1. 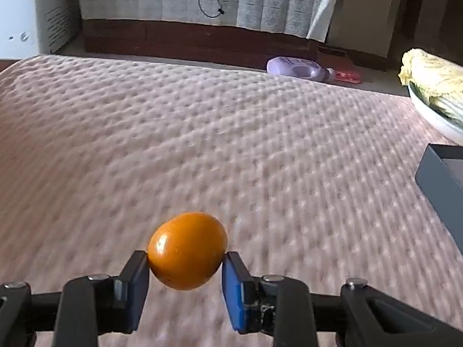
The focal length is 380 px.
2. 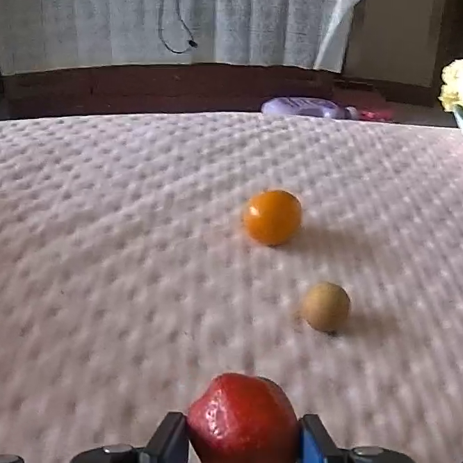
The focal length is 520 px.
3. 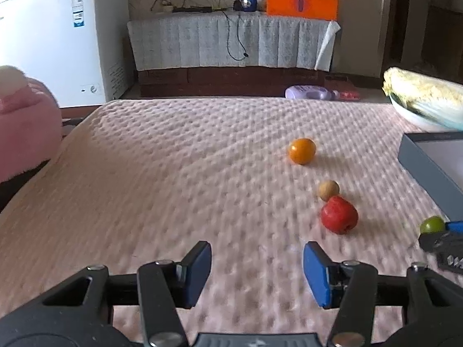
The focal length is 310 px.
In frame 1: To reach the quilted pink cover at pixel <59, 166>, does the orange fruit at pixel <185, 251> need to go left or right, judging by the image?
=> left
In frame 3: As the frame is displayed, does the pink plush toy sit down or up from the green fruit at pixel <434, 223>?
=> up
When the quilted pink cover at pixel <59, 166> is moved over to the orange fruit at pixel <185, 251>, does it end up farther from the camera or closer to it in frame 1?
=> closer
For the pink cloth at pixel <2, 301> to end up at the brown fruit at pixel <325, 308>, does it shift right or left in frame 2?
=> right
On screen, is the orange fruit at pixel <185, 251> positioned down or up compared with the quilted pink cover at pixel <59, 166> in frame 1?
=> down
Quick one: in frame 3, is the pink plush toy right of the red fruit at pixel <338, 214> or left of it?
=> left
